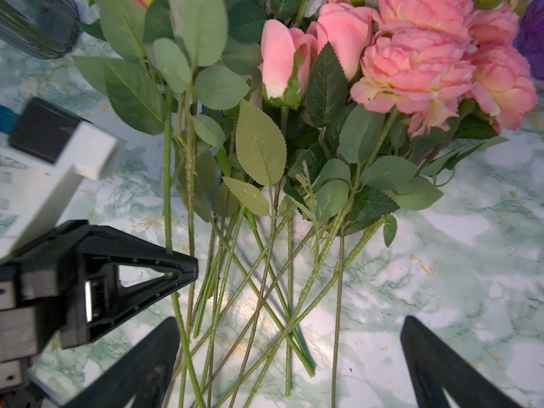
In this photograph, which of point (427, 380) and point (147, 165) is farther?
point (147, 165)

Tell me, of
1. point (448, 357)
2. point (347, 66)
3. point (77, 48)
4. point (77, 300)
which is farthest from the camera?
point (77, 48)

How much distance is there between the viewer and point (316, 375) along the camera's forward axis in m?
0.255

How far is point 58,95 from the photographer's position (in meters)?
0.352

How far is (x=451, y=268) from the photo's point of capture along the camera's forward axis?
228 mm

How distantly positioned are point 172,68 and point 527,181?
0.347 meters

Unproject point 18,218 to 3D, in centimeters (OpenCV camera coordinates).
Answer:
(-15.0, 0.8, 14.4)

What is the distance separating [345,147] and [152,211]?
0.258m

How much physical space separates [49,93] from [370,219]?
0.476 meters

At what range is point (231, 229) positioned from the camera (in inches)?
11.04

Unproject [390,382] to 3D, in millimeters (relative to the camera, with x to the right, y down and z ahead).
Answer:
(126, 176, 238)

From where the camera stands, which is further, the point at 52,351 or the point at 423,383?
the point at 52,351

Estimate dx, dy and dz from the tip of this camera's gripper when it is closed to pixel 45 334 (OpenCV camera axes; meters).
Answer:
(-0.134, 0.020, 0.042)

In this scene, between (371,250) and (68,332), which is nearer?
(68,332)

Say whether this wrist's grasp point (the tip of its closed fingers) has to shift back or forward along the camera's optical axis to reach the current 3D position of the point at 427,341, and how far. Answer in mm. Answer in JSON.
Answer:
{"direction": "back", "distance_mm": 23}

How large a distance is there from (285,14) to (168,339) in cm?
25.4

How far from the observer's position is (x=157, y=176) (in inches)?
12.10

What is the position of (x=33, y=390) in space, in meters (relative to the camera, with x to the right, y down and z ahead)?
(-0.339, 0.247, 0.351)

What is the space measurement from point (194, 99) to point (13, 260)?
15.3 centimetres

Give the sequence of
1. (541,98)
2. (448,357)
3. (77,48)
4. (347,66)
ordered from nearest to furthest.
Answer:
(448,357) → (347,66) → (541,98) → (77,48)

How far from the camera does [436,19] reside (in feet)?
0.461

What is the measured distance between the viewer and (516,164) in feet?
0.714

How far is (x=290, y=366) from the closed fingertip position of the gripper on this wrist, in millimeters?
207

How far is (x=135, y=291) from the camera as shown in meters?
0.188

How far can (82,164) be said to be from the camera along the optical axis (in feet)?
0.486

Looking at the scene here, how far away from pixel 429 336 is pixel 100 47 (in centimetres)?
46.9

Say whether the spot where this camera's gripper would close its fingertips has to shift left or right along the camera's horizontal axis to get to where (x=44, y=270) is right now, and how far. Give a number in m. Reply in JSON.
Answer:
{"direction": "left", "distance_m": 0.129}
